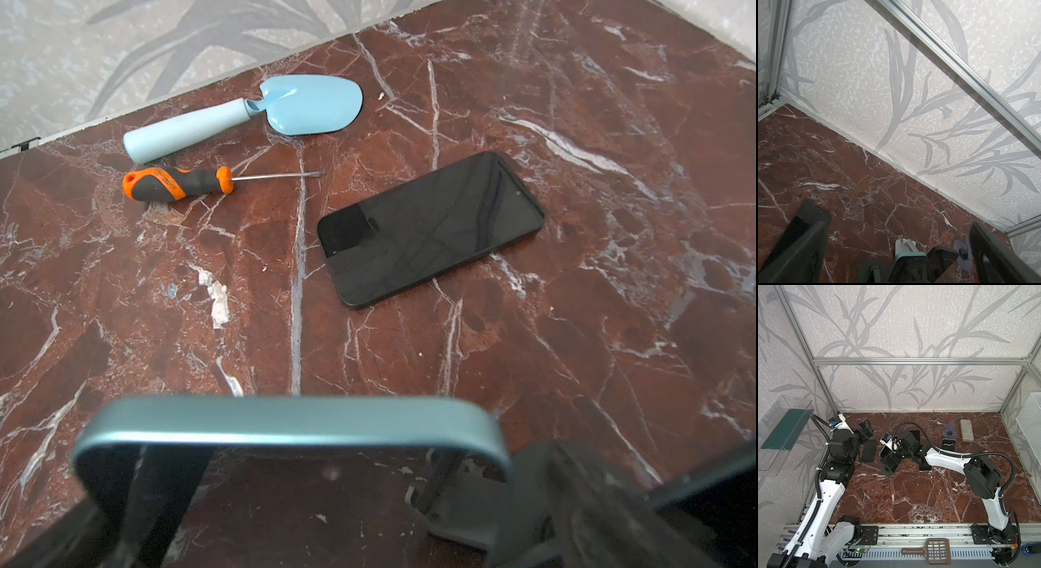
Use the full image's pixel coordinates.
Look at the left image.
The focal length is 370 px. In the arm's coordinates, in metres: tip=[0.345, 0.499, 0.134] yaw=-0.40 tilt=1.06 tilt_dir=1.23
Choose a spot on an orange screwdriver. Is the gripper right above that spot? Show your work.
Orange screwdriver: pixel (175, 182)
Going straight down, the gripper lands at: (356, 457)
Gap right in the picture ≈ -0.145 m
Gap up in the picture ≈ 0.180 m
Picture right, in the arm's axes = (cos(yaw), sin(yaw)) = (cos(-0.40), sin(-0.40)) = (0.921, -0.389)
Picture up, in the arm's axes = (-sin(yaw), cos(yaw)) = (0.389, 0.921)
Move = gap right · picture right + gap up · picture up = -0.145 · (0.921, -0.389) + 0.180 · (0.389, 0.921) = (-0.064, 0.222) m
Target = tip + move = (0.345, 0.499) + (-0.064, 0.222) = (0.281, 0.721) m
Distance to move = √((-0.064)² + 0.222²) = 0.231 m
Lined up (within 0.02 m)? 0.231 ≥ 0.02, so no
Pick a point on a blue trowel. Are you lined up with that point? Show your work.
Blue trowel: pixel (312, 103)
Going straight down, the gripper lands at: (356, 457)
Gap right in the picture ≈ -0.047 m
Gap up in the picture ≈ 0.259 m
Picture right, in the arm's axes = (cos(yaw), sin(yaw)) = (cos(-0.40), sin(-0.40)) = (0.921, -0.389)
Picture up, in the arm's axes = (-sin(yaw), cos(yaw)) = (0.389, 0.921)
Move = gap right · picture right + gap up · picture up = -0.047 · (0.921, -0.389) + 0.259 · (0.389, 0.921) = (0.057, 0.257) m
Target = tip + move = (0.345, 0.499) + (0.057, 0.257) = (0.402, 0.756) m
Distance to move = √(0.057² + 0.257²) = 0.263 m
Lined up (within 0.02 m)? 0.263 ≥ 0.02, so no
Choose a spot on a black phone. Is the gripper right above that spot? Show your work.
Black phone: pixel (431, 226)
Going straight down, the gripper lands at: (356, 457)
Gap right in the picture ≈ 0.040 m
Gap up in the picture ≈ 0.141 m
Picture right, in the arm's axes = (cos(yaw), sin(yaw)) = (cos(-0.40), sin(-0.40)) = (0.921, -0.389)
Picture up, in the arm's axes = (-sin(yaw), cos(yaw)) = (0.389, 0.921)
Move = gap right · picture right + gap up · picture up = 0.040 · (0.921, -0.389) + 0.141 · (0.389, 0.921) = (0.092, 0.114) m
Target = tip + move = (0.345, 0.499) + (0.092, 0.114) = (0.437, 0.613) m
Distance to move = √(0.092² + 0.114²) = 0.146 m
Lined up (within 0.02 m)? 0.146 ≥ 0.02, so no
